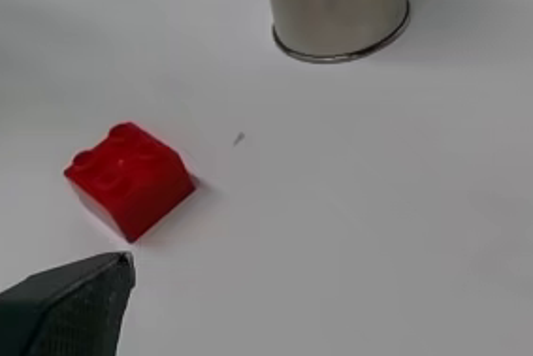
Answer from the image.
> Let's figure out how wide the block is.
Around 3.3 centimeters.
